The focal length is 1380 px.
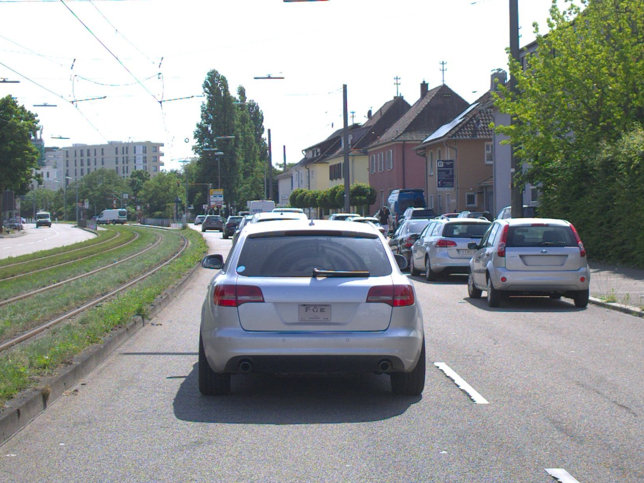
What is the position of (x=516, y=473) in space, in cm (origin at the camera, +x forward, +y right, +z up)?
(828, 117, -138)

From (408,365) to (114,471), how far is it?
109 inches

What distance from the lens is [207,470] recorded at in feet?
27.1

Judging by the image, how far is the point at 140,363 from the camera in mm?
14172

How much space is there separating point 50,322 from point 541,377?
7.22 metres

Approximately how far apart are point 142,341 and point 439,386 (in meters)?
5.31

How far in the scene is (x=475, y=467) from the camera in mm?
8441

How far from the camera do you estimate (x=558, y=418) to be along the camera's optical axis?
10.6 metres

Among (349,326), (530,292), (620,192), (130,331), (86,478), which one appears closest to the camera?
(86,478)

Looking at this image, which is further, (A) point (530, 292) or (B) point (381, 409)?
(A) point (530, 292)

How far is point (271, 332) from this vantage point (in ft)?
33.5

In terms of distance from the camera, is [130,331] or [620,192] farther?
[620,192]

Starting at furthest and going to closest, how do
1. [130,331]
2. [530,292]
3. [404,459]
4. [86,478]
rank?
[530,292] > [130,331] > [404,459] > [86,478]

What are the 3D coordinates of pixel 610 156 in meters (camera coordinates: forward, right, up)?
(38.44, 8.01, 2.34)

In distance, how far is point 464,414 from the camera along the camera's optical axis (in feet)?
35.0

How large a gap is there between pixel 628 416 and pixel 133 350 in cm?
655

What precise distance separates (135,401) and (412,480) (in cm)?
373

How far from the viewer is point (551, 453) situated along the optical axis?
896cm

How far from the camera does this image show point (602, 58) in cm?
3900

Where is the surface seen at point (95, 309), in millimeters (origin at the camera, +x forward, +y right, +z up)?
(19913, -3277, -983)

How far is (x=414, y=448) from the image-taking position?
9.67m

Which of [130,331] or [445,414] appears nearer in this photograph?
[445,414]

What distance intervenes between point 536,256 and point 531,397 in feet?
35.8
